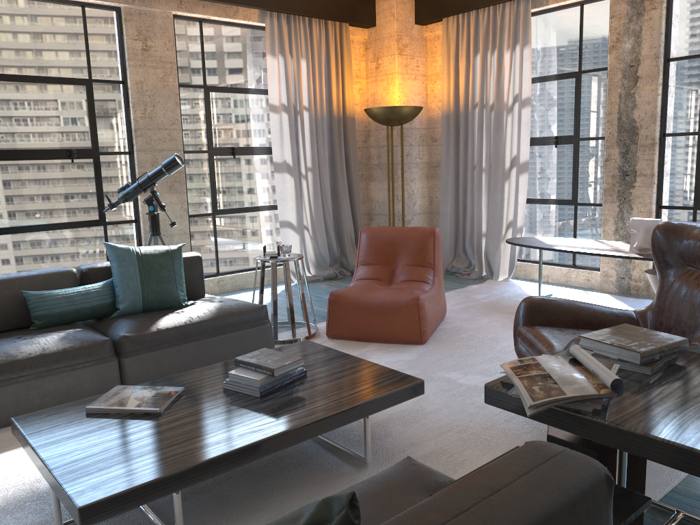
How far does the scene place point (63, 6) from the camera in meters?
5.06

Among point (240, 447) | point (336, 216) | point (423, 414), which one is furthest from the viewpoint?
point (336, 216)

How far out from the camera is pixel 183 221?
5.89 metres

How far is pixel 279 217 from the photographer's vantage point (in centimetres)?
646

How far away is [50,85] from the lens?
16.6ft

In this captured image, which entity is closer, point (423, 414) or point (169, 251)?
point (423, 414)

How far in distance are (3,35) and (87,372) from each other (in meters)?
3.09

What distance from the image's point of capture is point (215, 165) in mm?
6123

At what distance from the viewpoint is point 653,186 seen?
5.31 meters

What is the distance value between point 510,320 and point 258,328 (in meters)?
2.04

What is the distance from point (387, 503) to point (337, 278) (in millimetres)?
5119

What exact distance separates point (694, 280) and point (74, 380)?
3.22 meters

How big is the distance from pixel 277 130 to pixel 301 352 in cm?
366

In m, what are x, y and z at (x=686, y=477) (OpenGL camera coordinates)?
(1.36, -0.87, -2.45)

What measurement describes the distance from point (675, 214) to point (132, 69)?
16.3ft

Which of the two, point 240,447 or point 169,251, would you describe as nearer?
point 240,447

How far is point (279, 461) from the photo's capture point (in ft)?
8.72

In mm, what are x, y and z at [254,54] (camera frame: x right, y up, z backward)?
(-987, 2154, -6274)

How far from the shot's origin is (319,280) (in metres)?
6.66

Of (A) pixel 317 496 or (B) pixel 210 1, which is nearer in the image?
(A) pixel 317 496

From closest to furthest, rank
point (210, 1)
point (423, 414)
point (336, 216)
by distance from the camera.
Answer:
point (423, 414) < point (210, 1) < point (336, 216)

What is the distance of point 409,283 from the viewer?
182 inches

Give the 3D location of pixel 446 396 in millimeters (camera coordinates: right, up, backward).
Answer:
(528, -734, -3330)
